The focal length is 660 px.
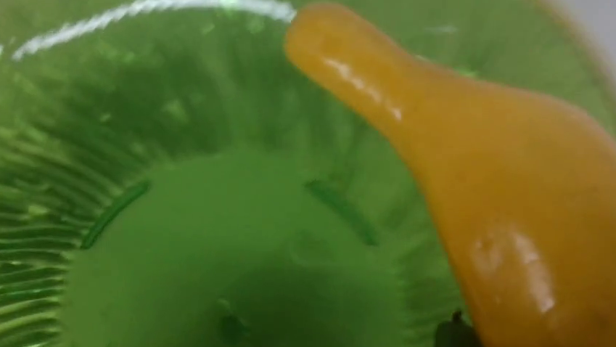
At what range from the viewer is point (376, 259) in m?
0.200

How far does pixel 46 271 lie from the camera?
20.0cm

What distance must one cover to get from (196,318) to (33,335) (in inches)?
1.93

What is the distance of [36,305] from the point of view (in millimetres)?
198

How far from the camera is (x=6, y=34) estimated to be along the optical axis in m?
0.184

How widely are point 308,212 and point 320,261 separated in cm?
1.6

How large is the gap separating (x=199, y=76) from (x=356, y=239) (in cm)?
6.8

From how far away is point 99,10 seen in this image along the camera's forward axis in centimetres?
18.8

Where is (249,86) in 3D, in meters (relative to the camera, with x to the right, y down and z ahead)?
(-0.018, -0.026, 0.198)

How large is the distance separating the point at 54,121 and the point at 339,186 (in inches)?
3.42

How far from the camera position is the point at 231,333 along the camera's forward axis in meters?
0.197

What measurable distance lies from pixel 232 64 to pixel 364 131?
0.143ft

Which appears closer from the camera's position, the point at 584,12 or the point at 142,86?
the point at 142,86

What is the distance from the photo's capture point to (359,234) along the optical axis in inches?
7.93

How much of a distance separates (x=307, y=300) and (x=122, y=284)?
56 mm

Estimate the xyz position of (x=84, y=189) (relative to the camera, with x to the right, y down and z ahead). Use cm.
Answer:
(-6.8, 0.5, 20.2)

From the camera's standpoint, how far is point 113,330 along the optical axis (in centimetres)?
19.7

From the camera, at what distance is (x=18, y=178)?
0.198m

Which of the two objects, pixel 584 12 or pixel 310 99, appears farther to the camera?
pixel 584 12

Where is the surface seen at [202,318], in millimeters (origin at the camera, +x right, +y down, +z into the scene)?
(-32, 44, 198)
